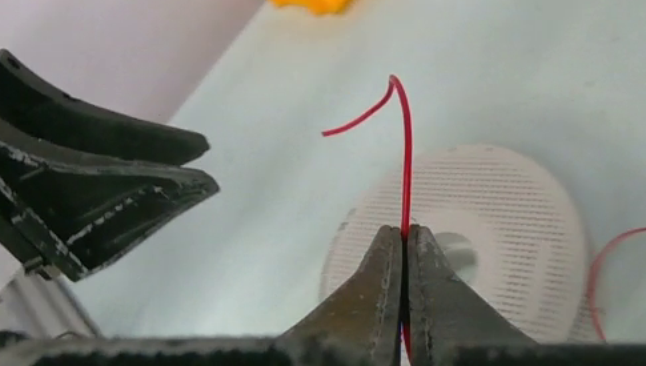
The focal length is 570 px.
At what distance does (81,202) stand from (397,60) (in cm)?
40.1

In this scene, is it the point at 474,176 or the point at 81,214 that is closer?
the point at 81,214

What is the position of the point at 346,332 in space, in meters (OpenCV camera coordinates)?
(0.004, 0.021, 0.080)

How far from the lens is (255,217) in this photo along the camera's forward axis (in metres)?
0.623

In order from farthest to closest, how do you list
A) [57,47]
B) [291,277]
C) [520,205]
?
[57,47]
[291,277]
[520,205]

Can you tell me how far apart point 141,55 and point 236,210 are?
0.320m

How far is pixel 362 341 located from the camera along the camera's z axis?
0.076 metres

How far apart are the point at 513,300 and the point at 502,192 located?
0.257 feet

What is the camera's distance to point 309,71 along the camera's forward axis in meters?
0.702

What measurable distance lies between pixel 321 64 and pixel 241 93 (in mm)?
123

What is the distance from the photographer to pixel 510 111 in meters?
0.500

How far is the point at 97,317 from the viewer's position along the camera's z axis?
69.0 cm

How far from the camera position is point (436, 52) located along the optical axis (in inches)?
23.35

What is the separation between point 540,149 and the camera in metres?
0.462

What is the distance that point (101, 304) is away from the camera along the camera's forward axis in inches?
27.44

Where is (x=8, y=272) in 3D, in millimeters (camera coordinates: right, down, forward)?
(-414, 119, 834)

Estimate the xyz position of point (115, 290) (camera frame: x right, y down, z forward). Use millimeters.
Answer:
(-233, 123, 696)

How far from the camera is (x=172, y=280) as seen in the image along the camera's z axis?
0.648 metres

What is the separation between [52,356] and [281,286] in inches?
20.60

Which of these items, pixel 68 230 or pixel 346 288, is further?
pixel 68 230

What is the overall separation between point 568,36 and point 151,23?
22.31 inches

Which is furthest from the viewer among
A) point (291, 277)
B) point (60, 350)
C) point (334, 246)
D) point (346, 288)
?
point (291, 277)
